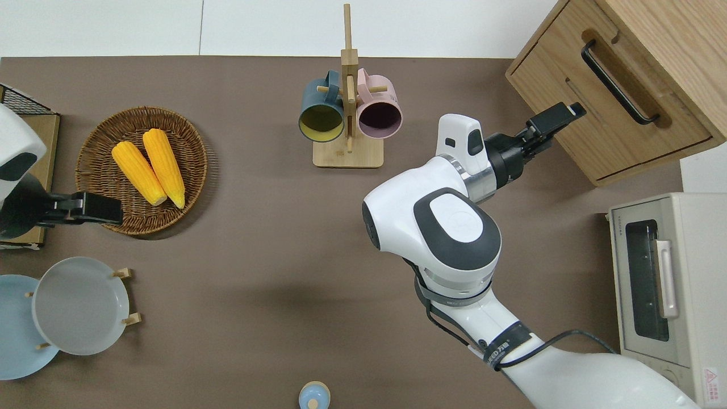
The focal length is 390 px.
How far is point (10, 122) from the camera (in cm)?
35.7
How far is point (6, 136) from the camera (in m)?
0.350
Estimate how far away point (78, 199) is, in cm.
43.5
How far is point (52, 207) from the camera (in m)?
0.428
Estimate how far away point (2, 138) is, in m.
0.349
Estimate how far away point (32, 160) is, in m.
0.364
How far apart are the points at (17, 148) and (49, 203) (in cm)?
9.4
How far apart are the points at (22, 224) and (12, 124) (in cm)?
10.7
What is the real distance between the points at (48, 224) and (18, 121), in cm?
13.5
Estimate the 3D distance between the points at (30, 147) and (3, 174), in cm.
3.1
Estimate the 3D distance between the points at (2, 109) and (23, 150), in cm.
4.7
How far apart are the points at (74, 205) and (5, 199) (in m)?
0.062
